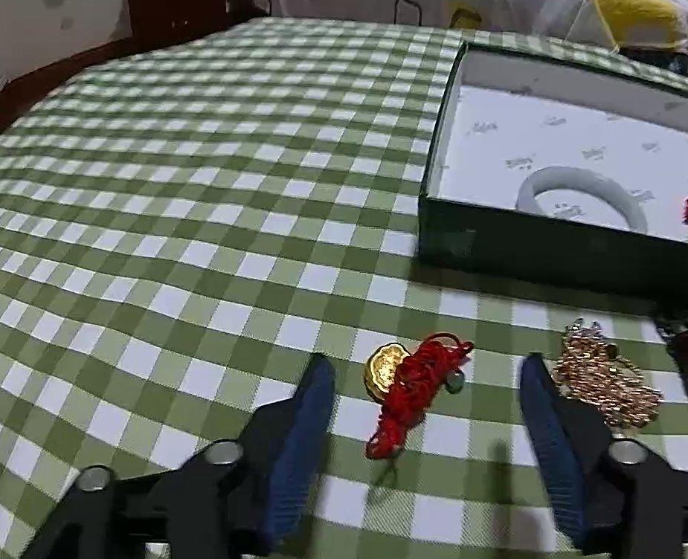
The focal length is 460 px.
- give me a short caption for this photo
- gripper over jewellery on a checked tablecloth
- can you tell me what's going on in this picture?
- a gripper is over a green and white checked tablecloth with a bundle of red cord and a gold charm between its fingers, next to a pile of gold-coloured chain and an open dark green box with a pale ring-shaped item inside.
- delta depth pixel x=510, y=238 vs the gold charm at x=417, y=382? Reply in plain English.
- About 1.0 in.
